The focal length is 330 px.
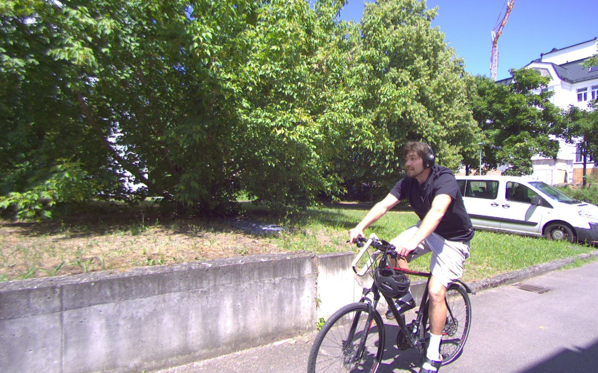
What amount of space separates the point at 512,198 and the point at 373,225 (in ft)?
29.3

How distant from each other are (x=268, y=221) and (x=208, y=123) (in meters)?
2.04

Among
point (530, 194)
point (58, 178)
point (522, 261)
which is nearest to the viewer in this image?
point (58, 178)

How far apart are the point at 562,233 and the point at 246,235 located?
8.34m

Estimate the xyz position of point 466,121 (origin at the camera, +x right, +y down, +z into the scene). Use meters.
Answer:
(12.26, -4.54, 23.67)

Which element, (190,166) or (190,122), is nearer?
(190,122)

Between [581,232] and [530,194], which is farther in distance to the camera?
[530,194]

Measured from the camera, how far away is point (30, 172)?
5.00m

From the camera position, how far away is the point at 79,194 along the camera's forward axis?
4.61m

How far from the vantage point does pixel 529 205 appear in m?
9.15

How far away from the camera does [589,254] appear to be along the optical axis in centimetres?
712

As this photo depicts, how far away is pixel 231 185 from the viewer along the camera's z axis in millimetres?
7408

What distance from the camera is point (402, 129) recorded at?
58.3ft

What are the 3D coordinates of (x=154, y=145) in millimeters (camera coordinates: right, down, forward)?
(-2665, -723, 6127)

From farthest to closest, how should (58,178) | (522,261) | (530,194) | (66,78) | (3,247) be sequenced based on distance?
1. (530,194)
2. (522,261)
3. (58,178)
4. (66,78)
5. (3,247)

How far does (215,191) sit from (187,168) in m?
1.90

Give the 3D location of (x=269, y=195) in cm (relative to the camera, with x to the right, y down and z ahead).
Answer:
(-66, 18, 737)

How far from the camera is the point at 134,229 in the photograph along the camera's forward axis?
4481mm

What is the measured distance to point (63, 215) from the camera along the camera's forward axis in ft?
19.3

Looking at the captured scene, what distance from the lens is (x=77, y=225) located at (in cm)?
478

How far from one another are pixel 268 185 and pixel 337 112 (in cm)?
206

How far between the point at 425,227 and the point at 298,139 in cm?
383

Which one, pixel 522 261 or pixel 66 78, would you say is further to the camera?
pixel 522 261
